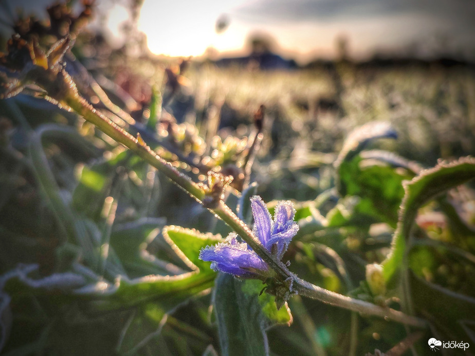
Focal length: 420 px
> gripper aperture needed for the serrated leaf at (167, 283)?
Probably around 3.0 centimetres.
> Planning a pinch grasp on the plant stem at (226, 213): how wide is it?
Roughly 0.3 centimetres.
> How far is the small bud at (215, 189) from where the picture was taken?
The camera is 10.4 centimetres from the small bud at (215, 189).
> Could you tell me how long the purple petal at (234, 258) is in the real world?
That's around 1.9 centimetres.
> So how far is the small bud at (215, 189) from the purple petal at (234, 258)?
About 2.5 centimetres.
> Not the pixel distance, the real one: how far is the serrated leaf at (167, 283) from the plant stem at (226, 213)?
approx 6.7 centimetres
